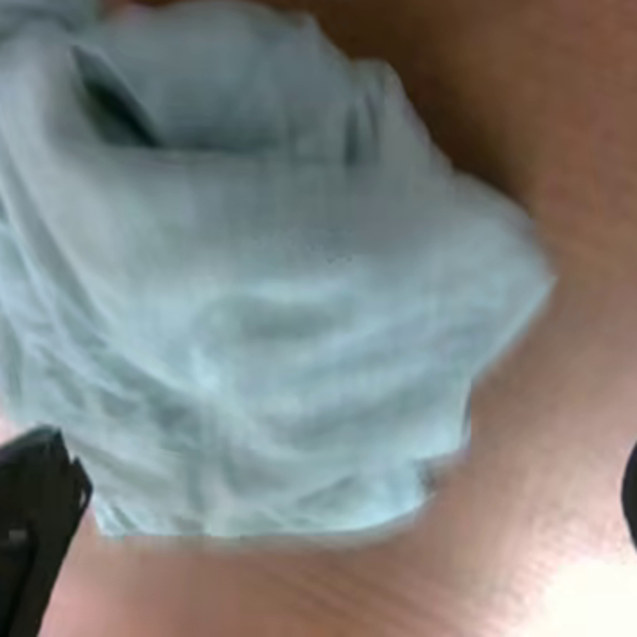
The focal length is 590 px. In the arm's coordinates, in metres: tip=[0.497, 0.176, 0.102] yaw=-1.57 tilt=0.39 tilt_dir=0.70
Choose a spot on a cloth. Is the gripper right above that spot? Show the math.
Cloth: pixel (224, 276)
Where the gripper would land: (419, 396)
Error right in the picture ≈ -0.046 m
Error up in the picture ≈ 0.036 m
Picture right, in the arm's axes = (cos(yaw), sin(yaw)) = (cos(-1.57), sin(-1.57)) = (0.001, -1.000)
Picture up, in the arm's axes = (-sin(yaw), cos(yaw)) = (1.000, 0.001)
Move = error right · picture right + error up · picture up = -0.046 · (0.001, -1.000) + 0.036 · (1.000, 0.001) = (0.036, 0.046) m
Target = tip + move = (0.497, 0.176) + (0.036, 0.046) = (0.533, 0.222) m
Distance to move = √(0.036² + 0.046²) = 0.058 m
Lined up (within 0.02 m)? 0.058 ≥ 0.02, so no
